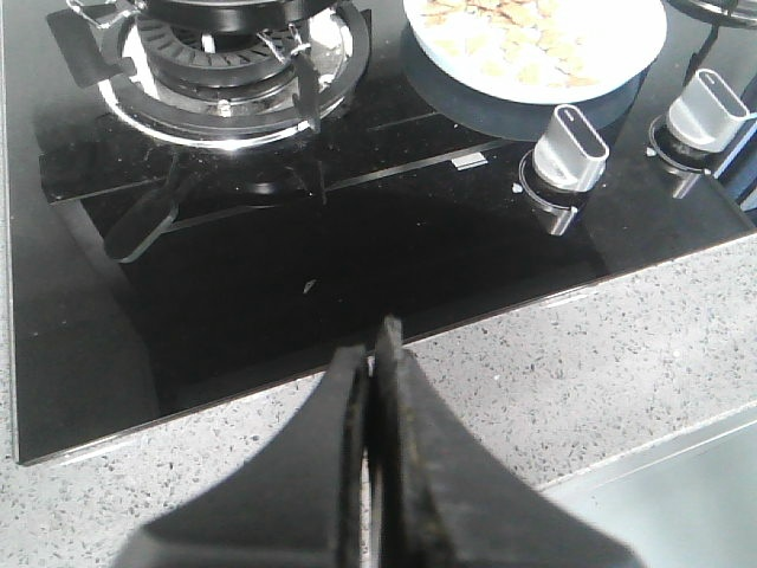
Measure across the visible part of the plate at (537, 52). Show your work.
Real span: about 15.9 cm
Opposite edges: (425, 52), (659, 52)
Span in the image = 659 - 425 = 234 px
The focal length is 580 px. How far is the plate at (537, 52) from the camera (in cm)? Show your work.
Depth = focal length * real span / span in the image = 580 * 15.9 / 234 = 39.4 cm
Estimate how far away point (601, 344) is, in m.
0.31
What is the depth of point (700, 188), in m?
0.36
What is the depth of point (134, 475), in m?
0.26
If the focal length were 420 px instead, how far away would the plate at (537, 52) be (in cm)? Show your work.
Depth = focal length * real span / span in the image = 420 * 15.9 / 234 = 28.5 cm
